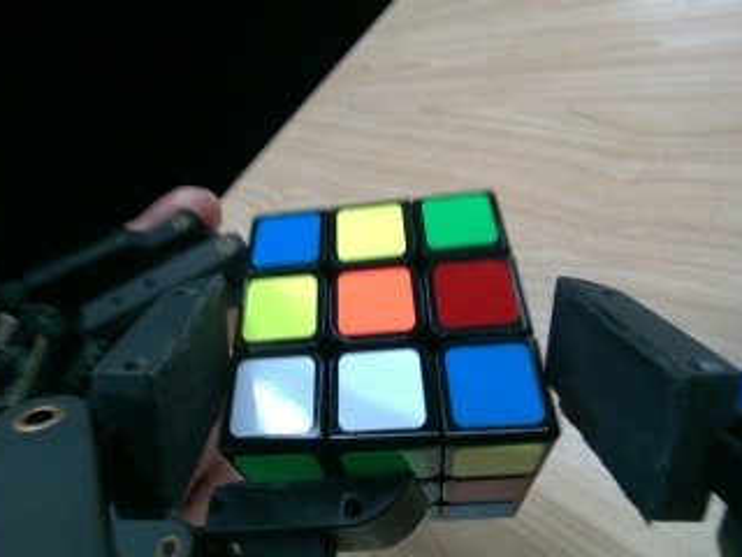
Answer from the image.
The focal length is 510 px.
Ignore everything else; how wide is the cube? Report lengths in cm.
5.2 cm

